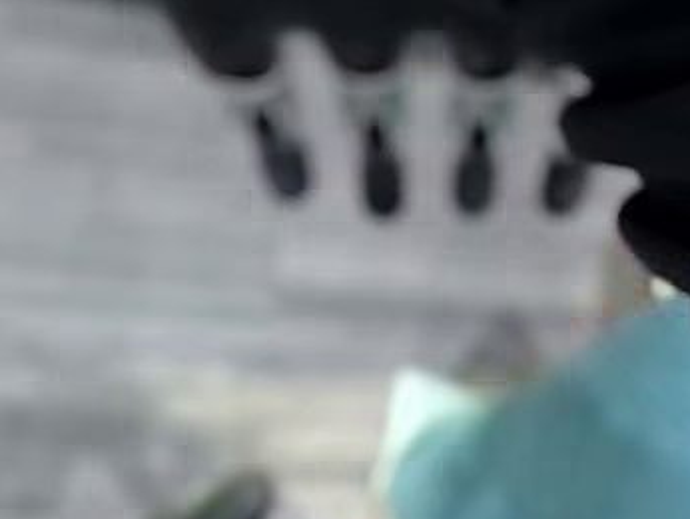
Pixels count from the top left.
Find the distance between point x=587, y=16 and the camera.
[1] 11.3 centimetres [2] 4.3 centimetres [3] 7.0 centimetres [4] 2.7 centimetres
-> [3] 7.0 centimetres
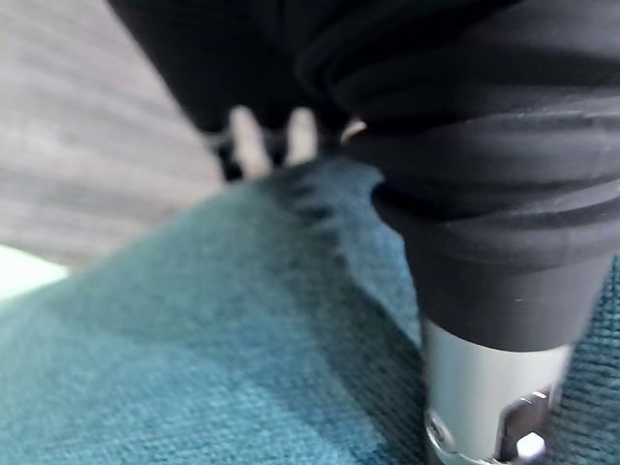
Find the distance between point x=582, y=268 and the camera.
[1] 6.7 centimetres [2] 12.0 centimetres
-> [1] 6.7 centimetres
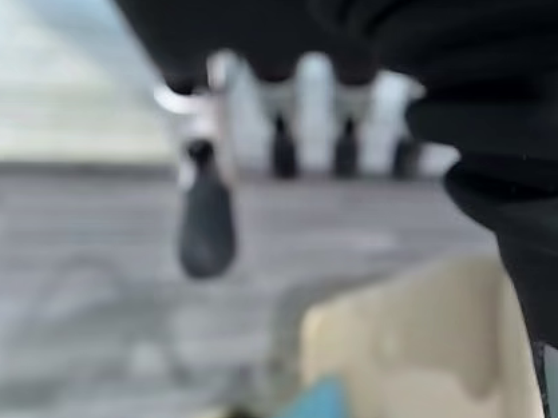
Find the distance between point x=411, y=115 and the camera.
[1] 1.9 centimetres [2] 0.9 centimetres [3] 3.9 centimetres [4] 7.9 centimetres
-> [4] 7.9 centimetres
